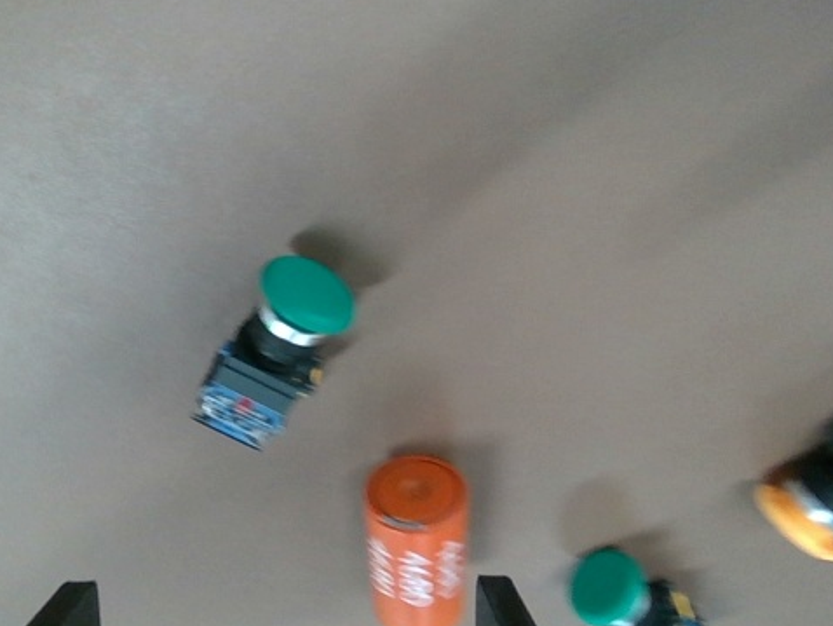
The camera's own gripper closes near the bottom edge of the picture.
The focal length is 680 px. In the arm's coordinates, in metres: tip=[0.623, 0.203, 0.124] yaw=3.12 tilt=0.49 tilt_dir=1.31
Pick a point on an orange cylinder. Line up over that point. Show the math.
Orange cylinder: at (415, 496)
Spot straight below the gripper: (348, 313)
Gap right in the image ~ 0.032 m
Gap up in the image ~ -0.075 m
Image right, in the arm's axes = (cos(yaw), sin(yaw)) = (cos(3.12), sin(3.12)) = (-1.000, 0.022)
Image up, in the arm's axes = (-sin(yaw), cos(yaw)) = (-0.022, -1.000)
Move = gap right * image right + gap up * image up = 0.032 * (-1.000, 0.022) + (-0.075) * (-0.022, -1.000) = (-0.030, 0.076) m
Goal = tip + move = (0.623, 0.203) + (-0.030, 0.076) = (0.593, 0.279) m
Length of the move = sqrt((-0.030)**2 + 0.076**2) = 0.082 m
Lined up before the move (within 0.02 m)? 0.082 >= 0.02, so no
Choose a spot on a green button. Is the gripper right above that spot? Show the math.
Green button: at (311, 299)
Spot straight below the gripper: (348, 313)
Gap right in the image ~ -0.010 m
Gap up in the image ~ 0.022 m
Image right, in the arm's axes = (cos(yaw), sin(yaw)) = (cos(3.12), sin(3.12)) = (-1.000, 0.022)
Image up, in the arm's axes = (-sin(yaw), cos(yaw)) = (-0.022, -1.000)
Move = gap right * image right + gap up * image up = -0.010 * (-1.000, 0.022) + 0.022 * (-0.022, -1.000) = (0.010, -0.022) m
Goal = tip + move = (0.623, 0.203) + (0.010, -0.022) = (0.633, 0.181) m
Length of the move = sqrt(0.010**2 + (-0.022)**2) = 0.024 m
Lined up (within 0.02 m)? 0.024 >= 0.02, so no
